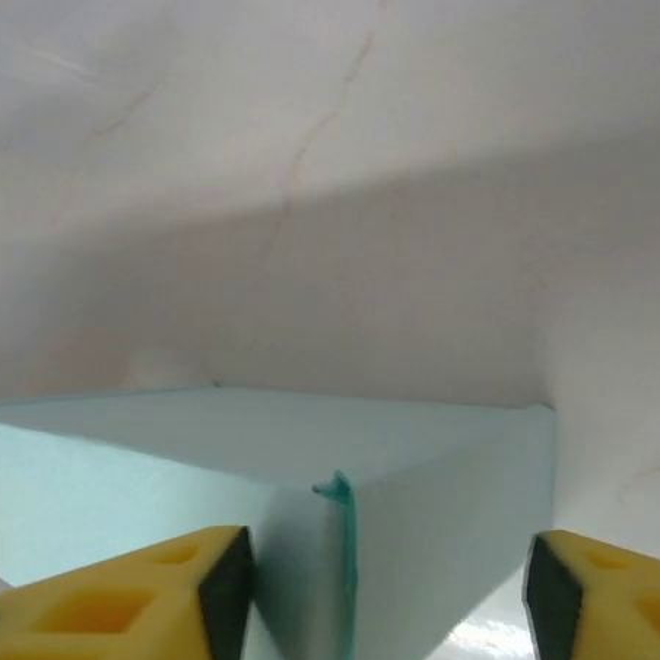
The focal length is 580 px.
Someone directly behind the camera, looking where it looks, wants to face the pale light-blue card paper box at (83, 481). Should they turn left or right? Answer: Left
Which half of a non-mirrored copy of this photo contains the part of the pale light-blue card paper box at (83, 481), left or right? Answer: Left
